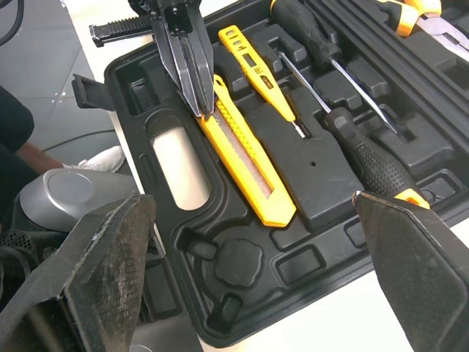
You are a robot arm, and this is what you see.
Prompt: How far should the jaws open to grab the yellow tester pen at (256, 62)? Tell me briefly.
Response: Somewhere near 1.6 centimetres.

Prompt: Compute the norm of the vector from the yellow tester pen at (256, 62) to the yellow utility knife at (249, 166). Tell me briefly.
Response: About 9.0 centimetres, straight-line.

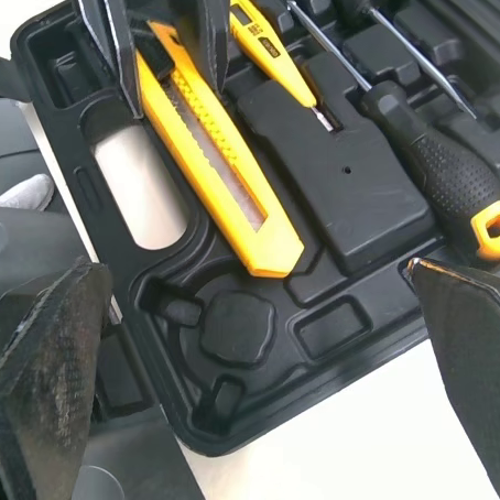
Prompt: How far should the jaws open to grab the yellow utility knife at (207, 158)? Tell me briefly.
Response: Somewhere near 2.8 centimetres.

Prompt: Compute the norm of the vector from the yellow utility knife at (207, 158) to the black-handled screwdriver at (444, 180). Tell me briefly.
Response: About 9.1 centimetres, straight-line.

